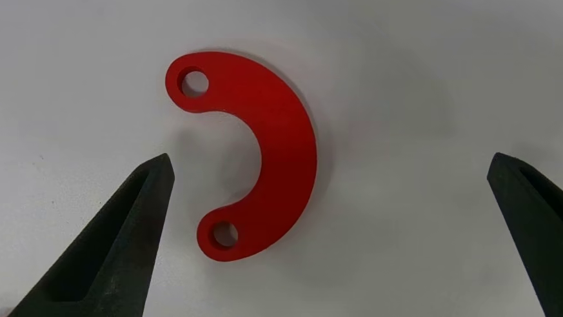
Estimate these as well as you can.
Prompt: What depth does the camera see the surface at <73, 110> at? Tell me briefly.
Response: The distance between the lens and the surface at <73, 110> is 148 millimetres.

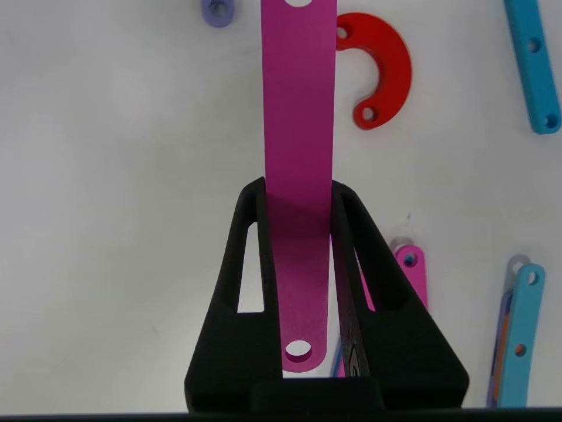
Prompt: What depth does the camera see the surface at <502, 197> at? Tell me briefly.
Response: The distance between the lens and the surface at <502, 197> is 257 millimetres.

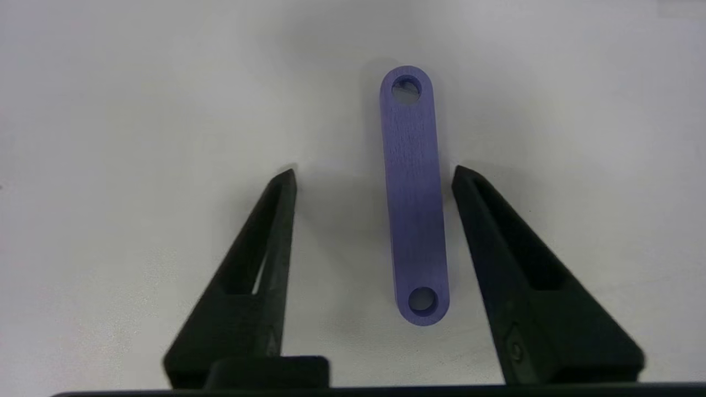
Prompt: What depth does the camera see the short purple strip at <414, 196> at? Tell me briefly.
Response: The distance between the lens and the short purple strip at <414, 196> is 114 millimetres.

